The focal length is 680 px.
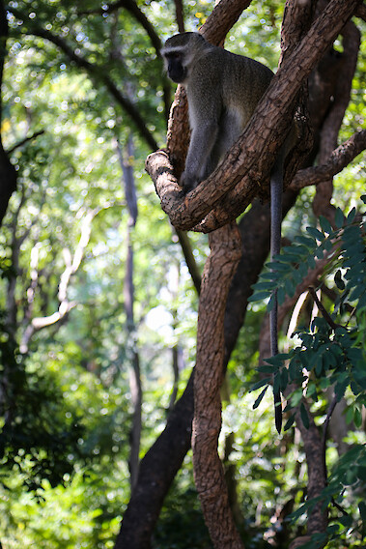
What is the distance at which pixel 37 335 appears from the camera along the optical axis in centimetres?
1215

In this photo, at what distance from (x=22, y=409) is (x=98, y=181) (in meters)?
6.48

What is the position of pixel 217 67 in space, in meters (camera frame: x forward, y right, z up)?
(3.16, 0.16, 0.98)

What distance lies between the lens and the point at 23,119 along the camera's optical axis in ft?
35.9

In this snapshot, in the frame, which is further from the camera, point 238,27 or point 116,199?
point 116,199

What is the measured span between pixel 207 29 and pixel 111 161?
25.2ft

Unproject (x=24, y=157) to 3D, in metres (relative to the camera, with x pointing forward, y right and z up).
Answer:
(5.08, -1.19, 0.88)

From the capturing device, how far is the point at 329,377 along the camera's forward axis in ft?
5.84

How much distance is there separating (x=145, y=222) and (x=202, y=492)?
9670 millimetres

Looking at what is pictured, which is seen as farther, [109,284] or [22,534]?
[109,284]

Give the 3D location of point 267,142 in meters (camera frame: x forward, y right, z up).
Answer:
(2.37, 0.30, 0.46)

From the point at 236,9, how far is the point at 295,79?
125 cm

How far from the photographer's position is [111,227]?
13.1m

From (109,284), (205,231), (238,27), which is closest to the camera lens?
(205,231)

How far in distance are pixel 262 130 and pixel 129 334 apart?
602 cm

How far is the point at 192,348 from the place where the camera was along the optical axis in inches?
272

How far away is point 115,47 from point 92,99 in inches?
42.8

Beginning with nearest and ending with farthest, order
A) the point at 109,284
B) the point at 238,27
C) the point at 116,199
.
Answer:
the point at 238,27, the point at 116,199, the point at 109,284

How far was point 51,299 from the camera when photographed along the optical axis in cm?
1338

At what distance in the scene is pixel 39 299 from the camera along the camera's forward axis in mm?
12031

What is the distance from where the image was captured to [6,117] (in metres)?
10.3

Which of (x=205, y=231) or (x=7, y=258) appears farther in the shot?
(x=7, y=258)

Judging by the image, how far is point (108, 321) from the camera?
11.1 m
